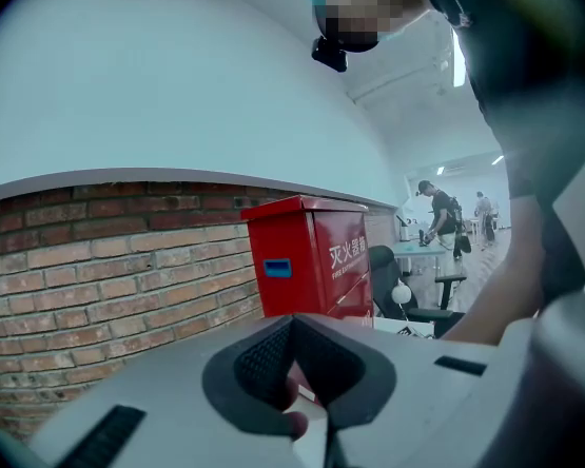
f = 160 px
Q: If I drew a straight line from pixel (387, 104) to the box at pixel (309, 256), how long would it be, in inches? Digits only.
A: 113.0
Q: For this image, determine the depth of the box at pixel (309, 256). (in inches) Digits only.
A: 10.6
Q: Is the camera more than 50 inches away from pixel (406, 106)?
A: yes
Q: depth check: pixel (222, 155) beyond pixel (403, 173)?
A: no
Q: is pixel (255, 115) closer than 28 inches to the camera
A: yes
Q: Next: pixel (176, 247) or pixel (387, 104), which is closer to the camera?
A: pixel (176, 247)
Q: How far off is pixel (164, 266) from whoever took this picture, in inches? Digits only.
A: 15.7
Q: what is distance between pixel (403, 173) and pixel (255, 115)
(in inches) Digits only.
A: 115.2
